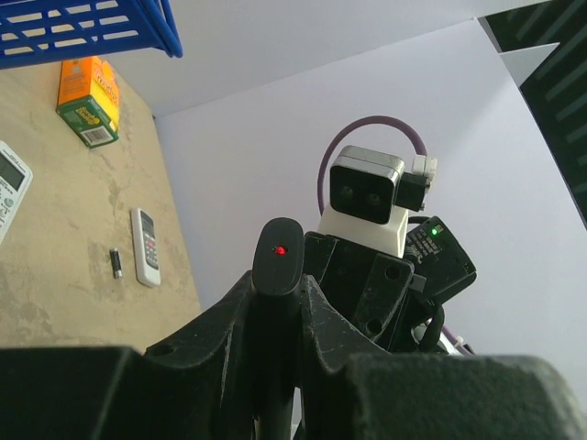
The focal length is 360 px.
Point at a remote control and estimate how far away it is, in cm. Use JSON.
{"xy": [143, 225], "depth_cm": 60.0}
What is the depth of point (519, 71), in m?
1.10
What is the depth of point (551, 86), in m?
2.61
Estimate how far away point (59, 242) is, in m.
0.40
